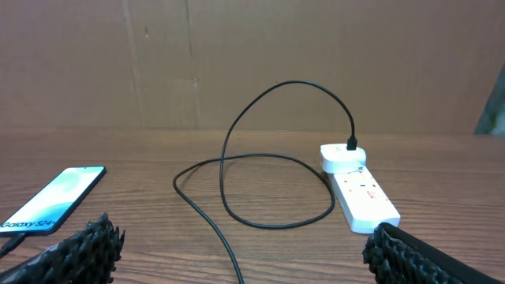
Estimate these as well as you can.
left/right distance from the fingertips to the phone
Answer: 0.29 meters left
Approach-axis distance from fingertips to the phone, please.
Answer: About 0.21 meters
